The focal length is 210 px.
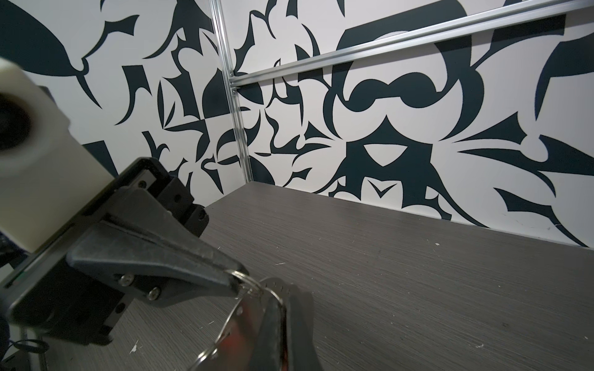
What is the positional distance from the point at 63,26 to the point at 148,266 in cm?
70.1

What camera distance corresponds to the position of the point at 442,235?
19.30 inches

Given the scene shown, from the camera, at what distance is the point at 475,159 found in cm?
47.9

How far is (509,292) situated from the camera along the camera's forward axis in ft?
1.144

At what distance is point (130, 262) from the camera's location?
9.4cm

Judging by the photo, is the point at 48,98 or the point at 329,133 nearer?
the point at 48,98

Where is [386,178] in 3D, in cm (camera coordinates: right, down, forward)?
(29.7, -2.5, 61.1)

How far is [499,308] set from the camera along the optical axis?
330 millimetres

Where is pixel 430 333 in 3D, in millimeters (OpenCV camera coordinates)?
(217, 205, 311)

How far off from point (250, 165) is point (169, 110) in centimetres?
38.1

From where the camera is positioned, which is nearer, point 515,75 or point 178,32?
point 515,75

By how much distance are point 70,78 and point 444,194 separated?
0.968 meters

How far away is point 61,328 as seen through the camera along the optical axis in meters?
0.098

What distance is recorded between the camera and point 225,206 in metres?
0.779

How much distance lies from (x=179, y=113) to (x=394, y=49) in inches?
26.33

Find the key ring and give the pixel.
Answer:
(246, 278)

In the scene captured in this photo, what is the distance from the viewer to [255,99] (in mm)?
821

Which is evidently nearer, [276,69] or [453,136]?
[453,136]
